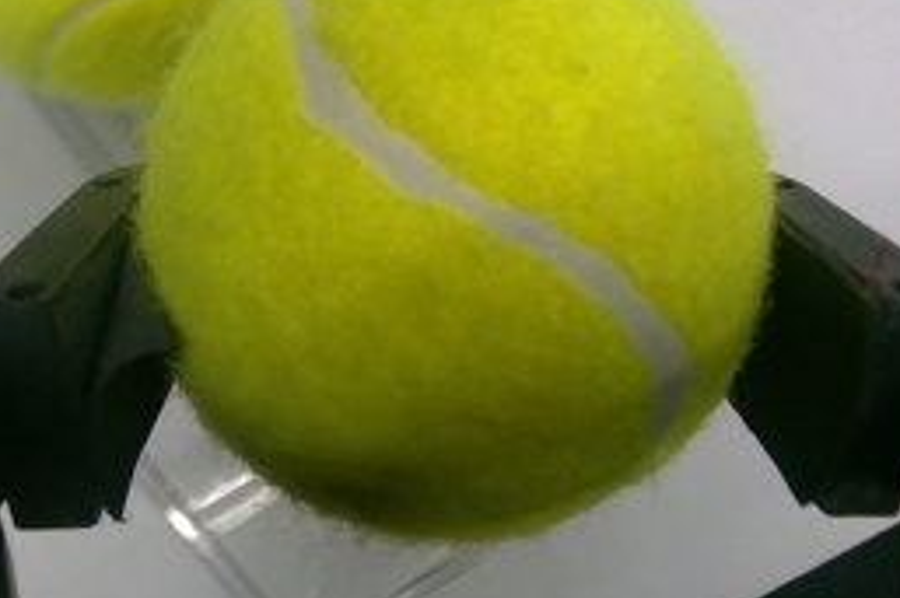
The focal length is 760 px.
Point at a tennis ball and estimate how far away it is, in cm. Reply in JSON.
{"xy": [457, 208], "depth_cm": 6.6}
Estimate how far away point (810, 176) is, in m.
0.207
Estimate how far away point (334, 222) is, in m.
0.068
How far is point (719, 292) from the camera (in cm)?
7.6
